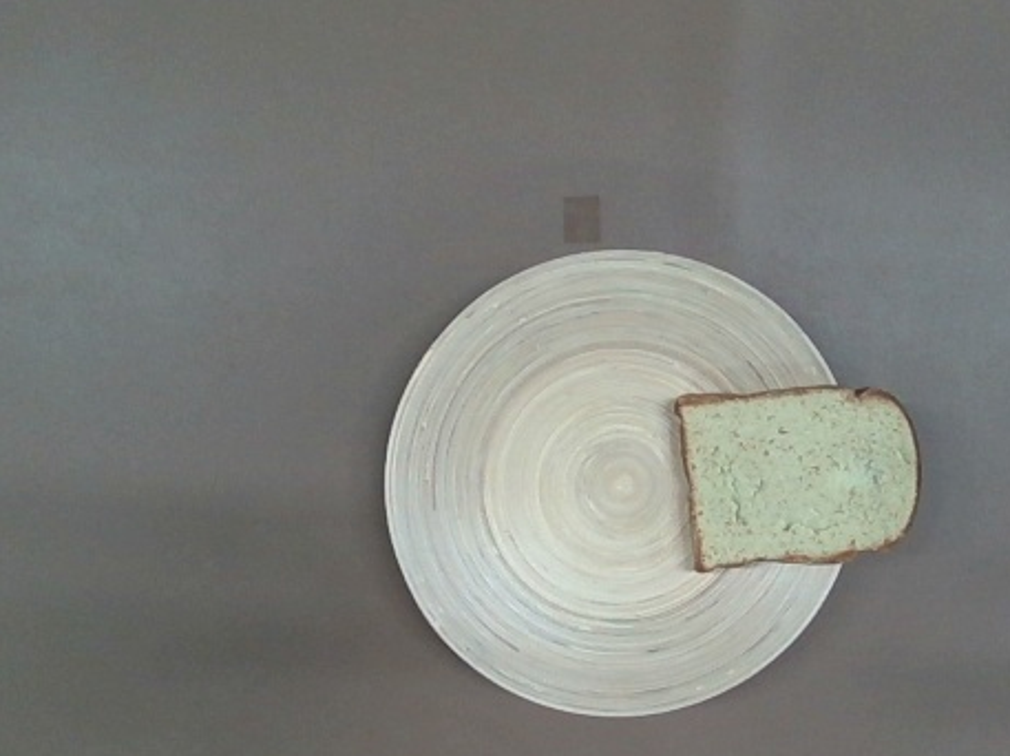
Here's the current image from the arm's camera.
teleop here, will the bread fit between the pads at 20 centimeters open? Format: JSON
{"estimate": true}
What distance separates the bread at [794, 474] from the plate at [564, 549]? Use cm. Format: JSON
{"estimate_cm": 15.9}
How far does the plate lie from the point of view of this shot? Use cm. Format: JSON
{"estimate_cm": 58.1}
